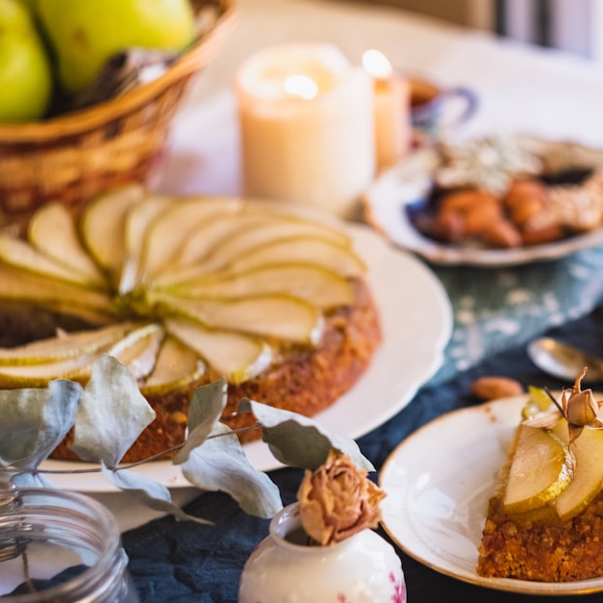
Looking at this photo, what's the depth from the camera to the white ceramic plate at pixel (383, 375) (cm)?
75.1 centimetres
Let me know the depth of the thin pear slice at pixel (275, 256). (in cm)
78.4 centimetres
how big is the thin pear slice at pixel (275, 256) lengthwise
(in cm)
10.5 centimetres
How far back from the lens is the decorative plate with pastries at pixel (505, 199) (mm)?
880 millimetres
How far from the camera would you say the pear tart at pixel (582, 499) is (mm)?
614 millimetres
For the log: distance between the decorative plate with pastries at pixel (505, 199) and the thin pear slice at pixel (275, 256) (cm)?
16.0 centimetres
